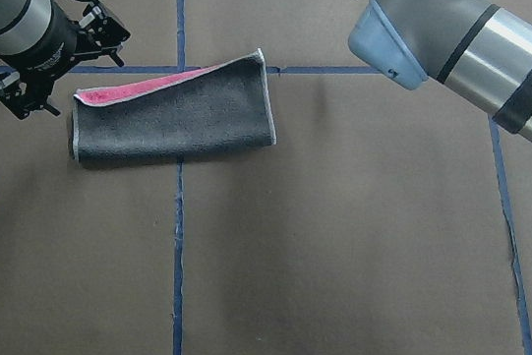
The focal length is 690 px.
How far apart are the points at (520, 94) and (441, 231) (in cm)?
33.8
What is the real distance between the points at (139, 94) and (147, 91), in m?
0.012
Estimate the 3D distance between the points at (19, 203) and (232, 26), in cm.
36.2
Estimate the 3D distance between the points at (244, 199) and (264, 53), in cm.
19.8
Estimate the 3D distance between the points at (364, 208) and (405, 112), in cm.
14.5
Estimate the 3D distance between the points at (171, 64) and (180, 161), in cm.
13.5
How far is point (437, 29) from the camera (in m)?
0.540
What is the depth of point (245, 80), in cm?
88.7
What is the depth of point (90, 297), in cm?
79.2
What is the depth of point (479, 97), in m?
0.548
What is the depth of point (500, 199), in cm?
83.6
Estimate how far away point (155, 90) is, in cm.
87.2
